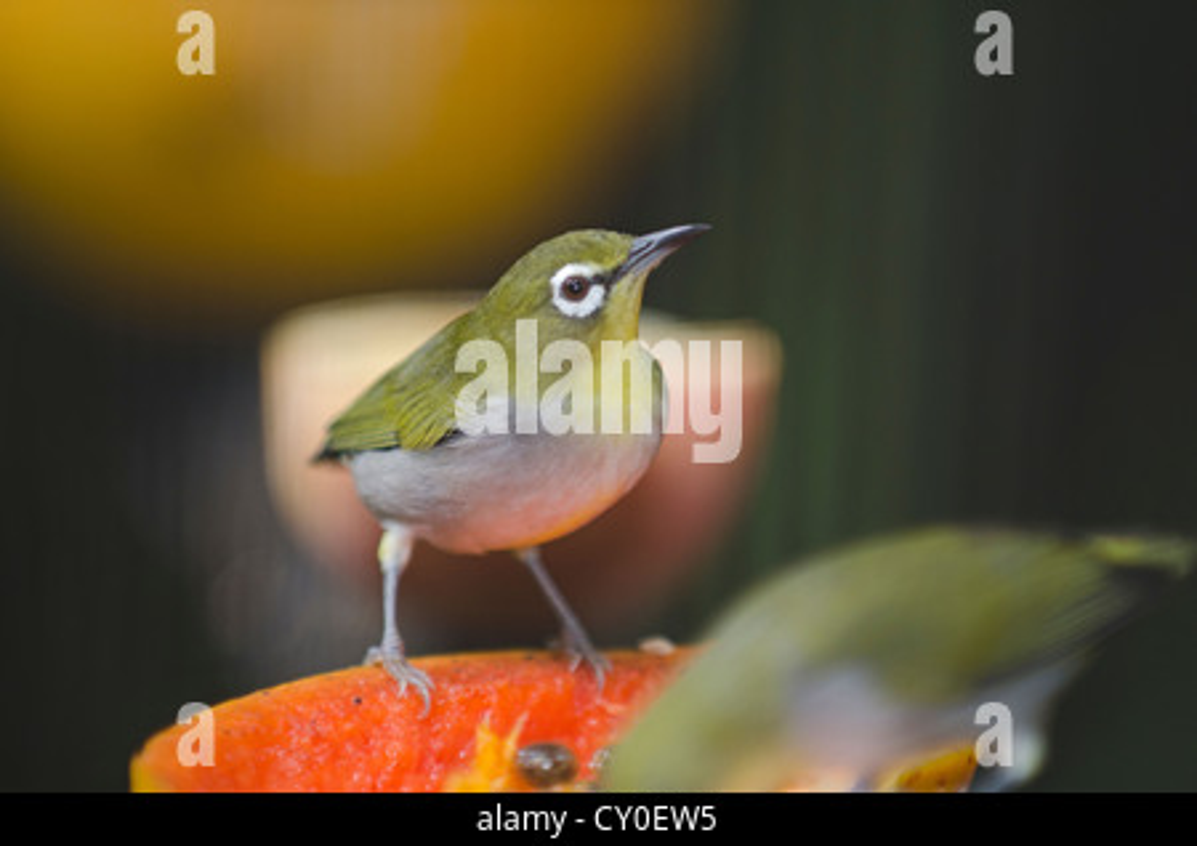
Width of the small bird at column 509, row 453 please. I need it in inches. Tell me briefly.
Roughly 1.7 inches.
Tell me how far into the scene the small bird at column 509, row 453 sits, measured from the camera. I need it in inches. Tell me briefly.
Approximately 15.0 inches.
